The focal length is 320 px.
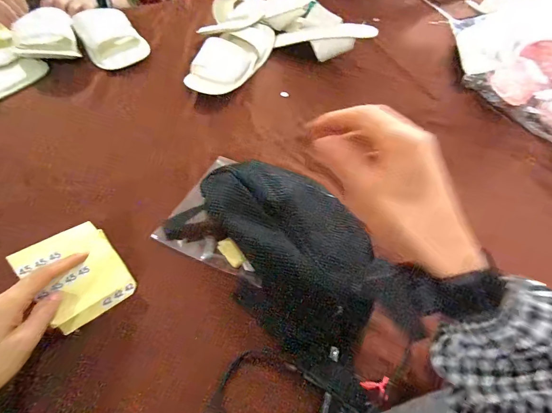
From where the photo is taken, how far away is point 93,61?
640mm

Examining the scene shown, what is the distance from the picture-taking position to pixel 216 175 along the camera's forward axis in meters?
0.434

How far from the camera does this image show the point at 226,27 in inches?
27.81

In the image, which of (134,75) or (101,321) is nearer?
(101,321)

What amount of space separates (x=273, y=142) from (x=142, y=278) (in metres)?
0.319

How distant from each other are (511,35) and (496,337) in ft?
2.612

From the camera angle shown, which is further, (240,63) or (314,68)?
(314,68)

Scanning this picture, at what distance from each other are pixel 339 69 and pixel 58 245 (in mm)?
644

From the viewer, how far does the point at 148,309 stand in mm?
371

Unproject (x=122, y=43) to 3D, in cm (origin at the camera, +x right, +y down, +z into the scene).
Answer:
(-32.0, -33.9, 67.1)

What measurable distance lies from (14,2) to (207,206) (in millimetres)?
671

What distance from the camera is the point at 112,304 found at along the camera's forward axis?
35.4 centimetres

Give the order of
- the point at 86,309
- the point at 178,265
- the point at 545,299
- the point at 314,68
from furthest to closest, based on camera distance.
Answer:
the point at 314,68 > the point at 178,265 > the point at 86,309 > the point at 545,299

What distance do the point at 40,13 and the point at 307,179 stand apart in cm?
61.4

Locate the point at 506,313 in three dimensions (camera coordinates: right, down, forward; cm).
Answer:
(15.7, 7.4, 22.6)

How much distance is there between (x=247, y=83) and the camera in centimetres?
66.2

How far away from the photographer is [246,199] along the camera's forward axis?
422 millimetres

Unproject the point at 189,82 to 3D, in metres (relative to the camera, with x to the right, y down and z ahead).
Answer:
(-0.166, -0.235, 0.616)

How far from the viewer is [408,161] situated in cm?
24.1

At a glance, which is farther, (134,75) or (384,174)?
(134,75)

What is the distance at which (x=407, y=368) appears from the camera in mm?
367

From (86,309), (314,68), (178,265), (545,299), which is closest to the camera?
(545,299)

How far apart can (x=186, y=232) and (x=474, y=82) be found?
638 millimetres
